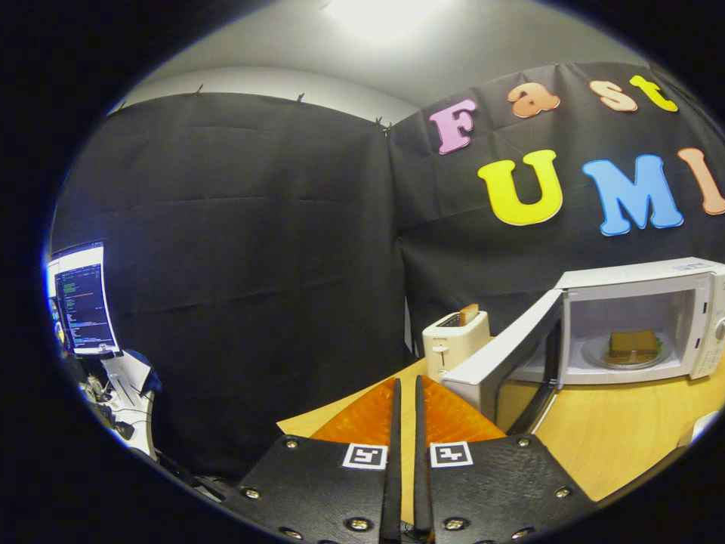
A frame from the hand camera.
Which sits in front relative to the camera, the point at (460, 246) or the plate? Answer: The plate
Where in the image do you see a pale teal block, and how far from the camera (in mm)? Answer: Pale teal block not visible
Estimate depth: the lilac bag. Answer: Not in view
